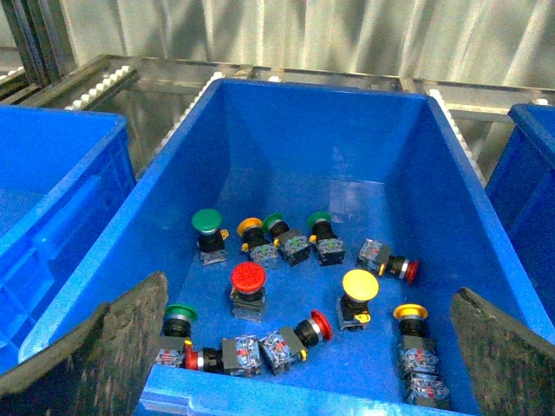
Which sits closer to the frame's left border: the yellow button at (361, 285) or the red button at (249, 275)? the red button
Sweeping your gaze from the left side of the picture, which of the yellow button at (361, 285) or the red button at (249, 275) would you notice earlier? the red button
